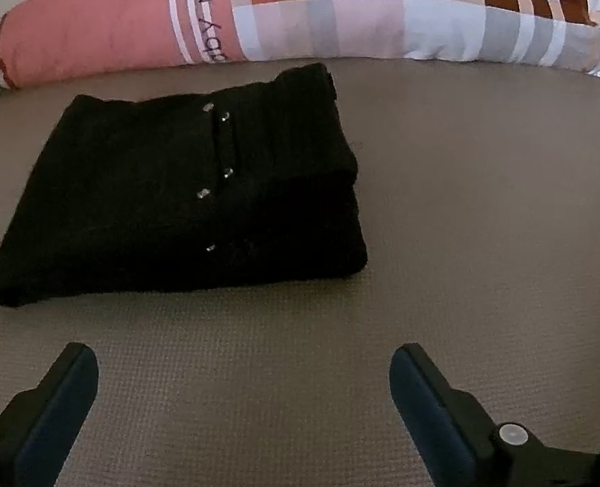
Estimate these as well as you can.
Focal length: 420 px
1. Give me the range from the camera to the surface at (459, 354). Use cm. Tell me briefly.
The depth is 22.0 cm.
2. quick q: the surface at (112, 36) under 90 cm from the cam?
yes
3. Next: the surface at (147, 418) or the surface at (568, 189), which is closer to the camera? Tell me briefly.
The nearer one is the surface at (147, 418).
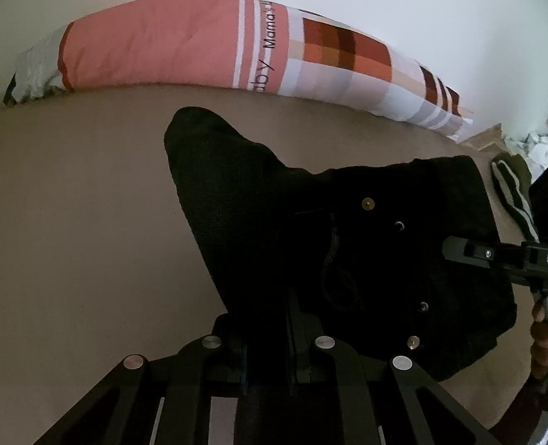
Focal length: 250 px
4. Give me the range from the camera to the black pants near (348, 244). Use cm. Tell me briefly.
The depth is 17.4 cm.
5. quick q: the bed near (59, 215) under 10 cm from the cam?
no
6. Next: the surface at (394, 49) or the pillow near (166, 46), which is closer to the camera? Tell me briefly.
The nearer one is the pillow near (166, 46).
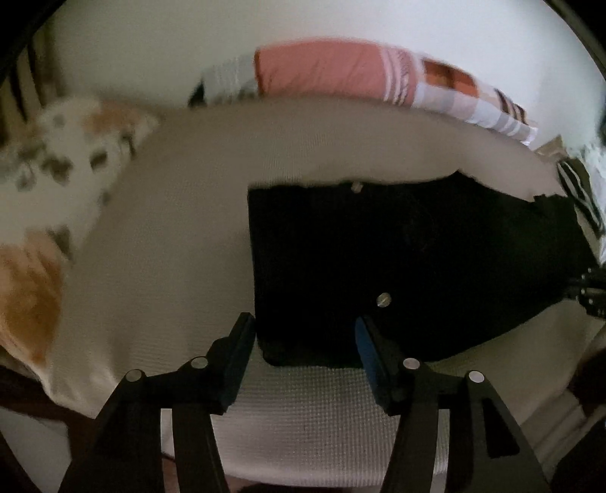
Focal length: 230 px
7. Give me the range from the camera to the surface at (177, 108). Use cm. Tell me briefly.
The depth is 48.3 cm.
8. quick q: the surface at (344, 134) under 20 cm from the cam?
no
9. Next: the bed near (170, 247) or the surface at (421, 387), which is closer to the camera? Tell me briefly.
The nearer one is the surface at (421, 387).
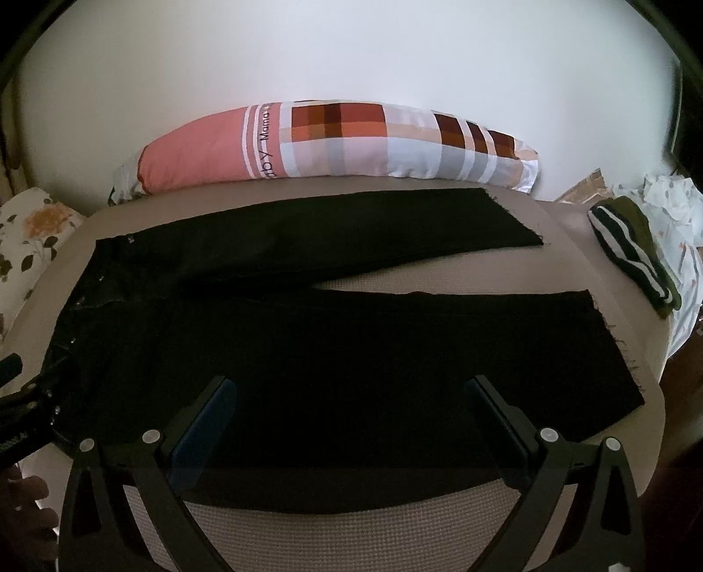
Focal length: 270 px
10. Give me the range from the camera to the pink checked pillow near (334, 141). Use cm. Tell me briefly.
The depth is 42.3 cm.
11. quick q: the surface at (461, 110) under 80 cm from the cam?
yes
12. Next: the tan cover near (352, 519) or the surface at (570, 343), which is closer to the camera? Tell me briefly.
The nearer one is the tan cover near (352, 519).
